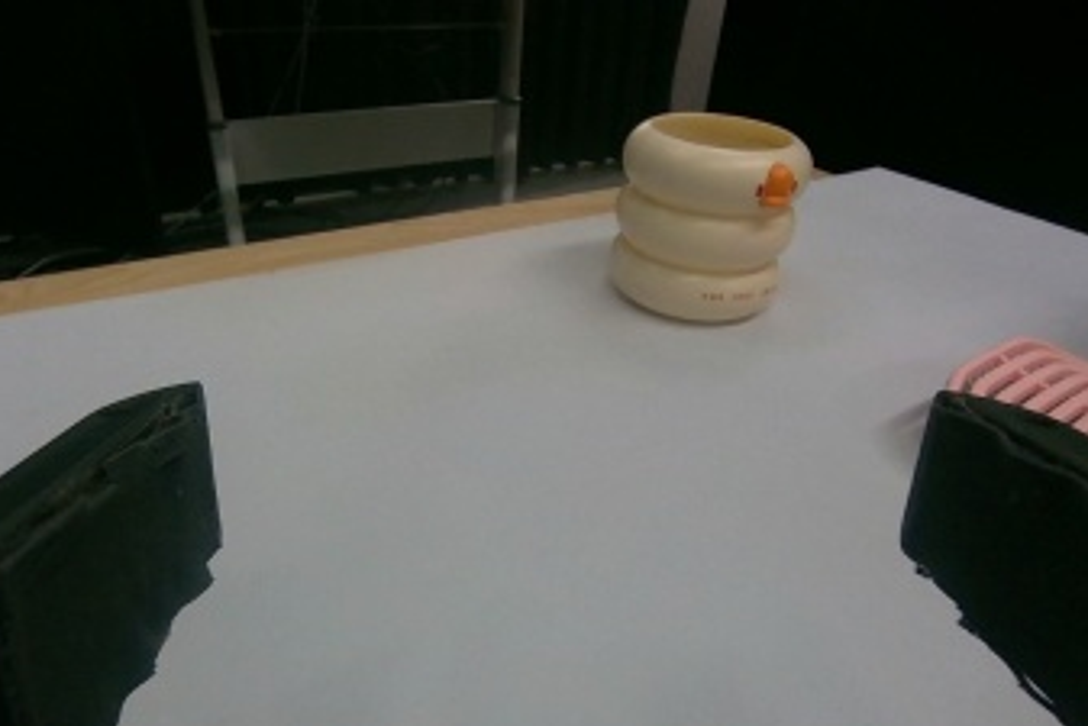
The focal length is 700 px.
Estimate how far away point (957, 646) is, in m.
0.23
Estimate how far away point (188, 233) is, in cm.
185.2
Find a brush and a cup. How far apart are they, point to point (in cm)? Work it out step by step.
Brush: pixel (1060, 388), depth ≈ 30.5 cm
Cup: pixel (711, 221), depth ≈ 37.0 cm
Gap in the image plane ≈ 16.0 cm
Depth gap = 37.0 - 30.5 = 6.5 cm
Distance = √(gap in the image plane² + depth gap²) = √(16.0² + 6.5²) = 17.3 cm
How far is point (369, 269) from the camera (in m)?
0.45
